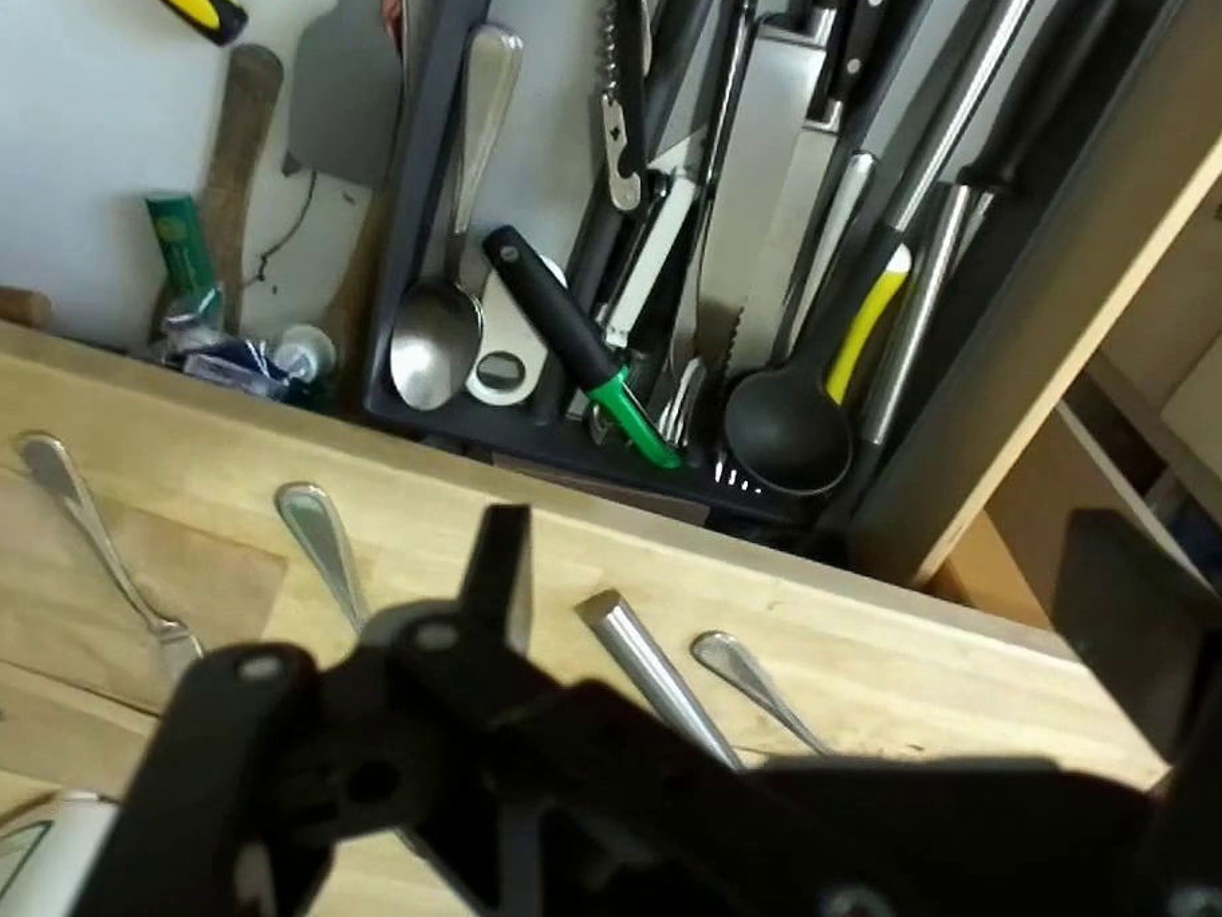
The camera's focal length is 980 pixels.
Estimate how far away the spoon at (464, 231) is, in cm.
56.1
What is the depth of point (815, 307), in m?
0.593
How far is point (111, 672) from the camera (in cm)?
49.7
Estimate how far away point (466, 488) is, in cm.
44.5
